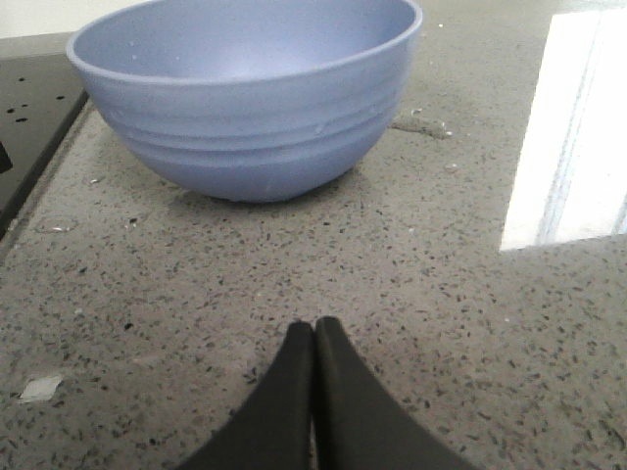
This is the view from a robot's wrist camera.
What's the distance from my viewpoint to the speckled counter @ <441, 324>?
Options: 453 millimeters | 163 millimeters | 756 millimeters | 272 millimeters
163 millimeters
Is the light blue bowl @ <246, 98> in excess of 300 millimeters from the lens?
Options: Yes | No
No
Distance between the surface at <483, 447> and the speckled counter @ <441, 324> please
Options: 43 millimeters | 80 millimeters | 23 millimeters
43 millimeters
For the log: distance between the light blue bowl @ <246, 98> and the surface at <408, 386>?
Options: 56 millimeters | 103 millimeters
103 millimeters
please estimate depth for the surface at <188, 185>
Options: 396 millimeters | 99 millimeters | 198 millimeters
198 millimeters
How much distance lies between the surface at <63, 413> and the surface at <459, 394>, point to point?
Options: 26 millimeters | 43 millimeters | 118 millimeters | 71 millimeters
118 millimeters
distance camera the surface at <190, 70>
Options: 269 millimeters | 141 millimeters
269 millimeters
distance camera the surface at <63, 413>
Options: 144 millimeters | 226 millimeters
144 millimeters
